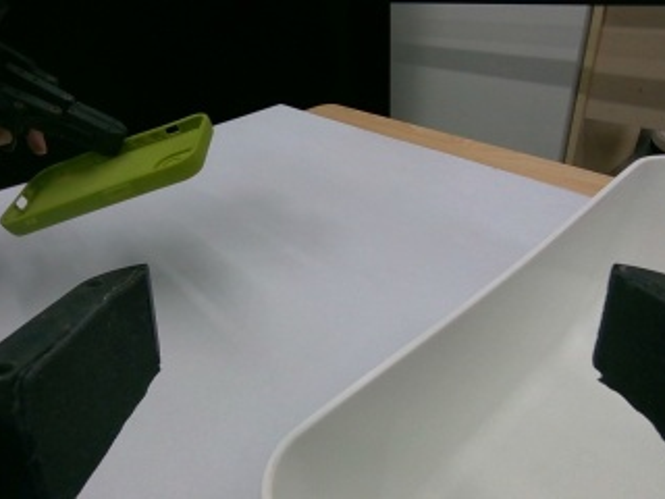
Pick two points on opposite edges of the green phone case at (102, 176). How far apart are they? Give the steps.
Actual size ≈ 15.7 cm
Edge pixels: (7, 210), (211, 139)
Size in pixels = √((211 - 7)² + (210 - 139)²) = 216 px
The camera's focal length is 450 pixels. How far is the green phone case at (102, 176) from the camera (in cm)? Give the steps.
Depth = focal length × actual size / size in pixels = 450 × 15.7 / 216 = 32.7 cm
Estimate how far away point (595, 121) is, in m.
1.378
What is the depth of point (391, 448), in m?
0.167
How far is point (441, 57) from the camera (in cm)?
160.9
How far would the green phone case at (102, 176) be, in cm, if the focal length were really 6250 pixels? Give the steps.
Depth = focal length × actual size / size in pixels = 6250 × 15.7 / 216 = 454.3 cm
